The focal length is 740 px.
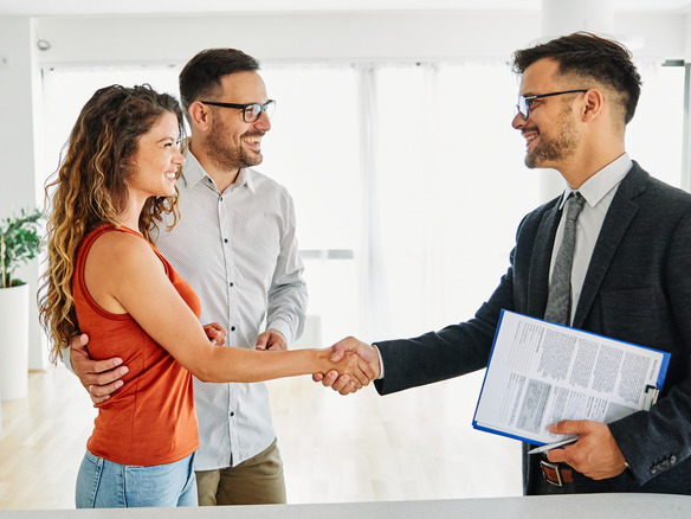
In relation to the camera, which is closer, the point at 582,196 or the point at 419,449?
the point at 582,196

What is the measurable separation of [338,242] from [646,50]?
2.97m

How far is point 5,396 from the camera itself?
17.0ft

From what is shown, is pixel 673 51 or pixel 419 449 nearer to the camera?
pixel 419 449

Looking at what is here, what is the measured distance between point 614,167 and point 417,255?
4.65 meters

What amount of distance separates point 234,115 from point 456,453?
261 cm

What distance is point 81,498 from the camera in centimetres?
158

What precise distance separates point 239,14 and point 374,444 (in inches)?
139

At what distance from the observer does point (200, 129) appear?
6.93 feet

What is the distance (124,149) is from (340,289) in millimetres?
4683

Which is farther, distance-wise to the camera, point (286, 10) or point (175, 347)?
point (286, 10)

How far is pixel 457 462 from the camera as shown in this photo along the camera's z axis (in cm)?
390

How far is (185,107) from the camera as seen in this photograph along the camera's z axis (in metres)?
2.16

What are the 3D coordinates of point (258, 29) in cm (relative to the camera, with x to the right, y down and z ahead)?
(-68, -182, 589)

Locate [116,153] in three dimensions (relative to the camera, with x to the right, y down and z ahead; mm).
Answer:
(-495, -229, 1628)

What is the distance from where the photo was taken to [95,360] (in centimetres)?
157

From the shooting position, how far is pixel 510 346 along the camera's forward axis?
4.61ft

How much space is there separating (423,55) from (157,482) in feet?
16.3

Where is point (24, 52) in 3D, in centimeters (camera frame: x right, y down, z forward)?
(-245, -157, 576)

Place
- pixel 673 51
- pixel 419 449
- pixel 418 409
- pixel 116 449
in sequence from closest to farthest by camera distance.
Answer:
1. pixel 116 449
2. pixel 419 449
3. pixel 418 409
4. pixel 673 51

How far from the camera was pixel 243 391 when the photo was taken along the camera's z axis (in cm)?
204

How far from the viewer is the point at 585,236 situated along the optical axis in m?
1.57

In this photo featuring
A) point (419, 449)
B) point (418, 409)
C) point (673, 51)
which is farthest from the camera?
point (673, 51)
